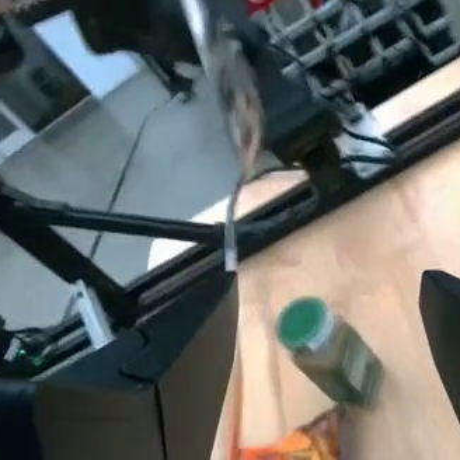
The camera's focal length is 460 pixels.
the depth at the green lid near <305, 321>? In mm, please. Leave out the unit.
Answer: 341
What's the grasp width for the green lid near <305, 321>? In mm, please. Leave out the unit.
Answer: 45
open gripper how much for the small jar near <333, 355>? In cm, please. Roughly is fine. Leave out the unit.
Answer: 5
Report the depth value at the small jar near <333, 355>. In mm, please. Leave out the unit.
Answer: 339
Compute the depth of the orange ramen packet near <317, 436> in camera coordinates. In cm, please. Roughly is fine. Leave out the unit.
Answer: 38
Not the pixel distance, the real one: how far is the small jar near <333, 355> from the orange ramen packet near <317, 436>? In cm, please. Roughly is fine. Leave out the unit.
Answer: 9
